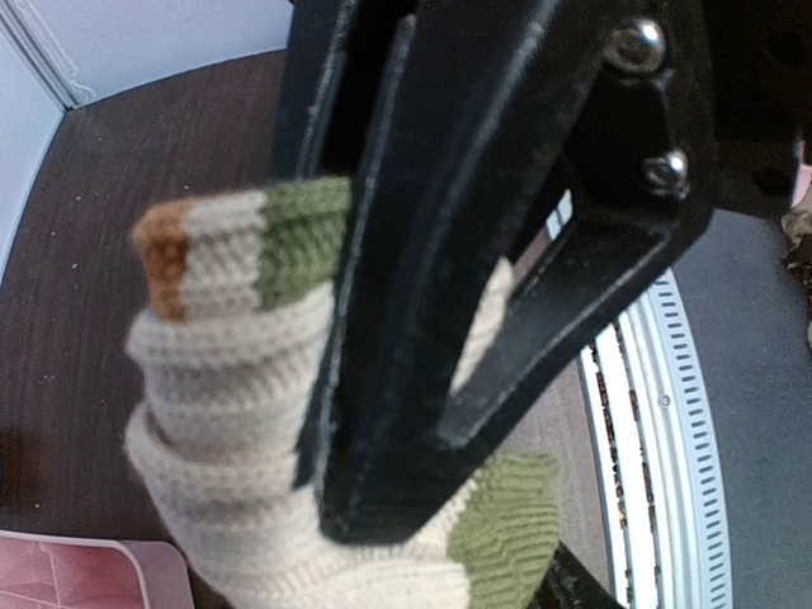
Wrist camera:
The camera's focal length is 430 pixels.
[request] Needed: the hand-frame displacement taking the fingertips to the pink divided tray @ (x=97, y=565).
1) left by 11.9 inches, up by 9.4 inches, forward by 3.5 inches
2) right by 11.9 inches, up by 9.4 inches, forward by 3.5 inches
3) right by 11.9 inches, down by 9.4 inches, forward by 3.5 inches
4) left by 11.9 inches, down by 9.4 inches, forward by 3.5 inches
[reply] 4)
